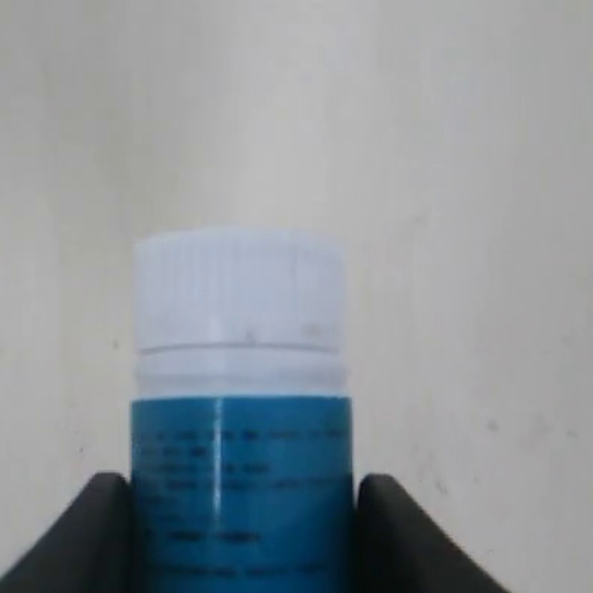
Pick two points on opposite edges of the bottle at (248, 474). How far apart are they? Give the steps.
Physical size: about 3.2 cm
Edges: (131, 474), (351, 474)
Size in pixels = 351 - 131 = 220 px
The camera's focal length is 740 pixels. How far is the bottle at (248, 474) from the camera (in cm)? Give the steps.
Depth = focal length * physical size / size in pixels = 740 * 3.2 / 220 = 10.8 cm
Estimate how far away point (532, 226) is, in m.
0.25
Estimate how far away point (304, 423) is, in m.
0.10
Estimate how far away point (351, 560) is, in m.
0.11
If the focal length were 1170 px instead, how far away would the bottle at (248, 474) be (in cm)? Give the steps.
Depth = focal length * physical size / size in pixels = 1170 * 3.2 / 220 = 17.0 cm
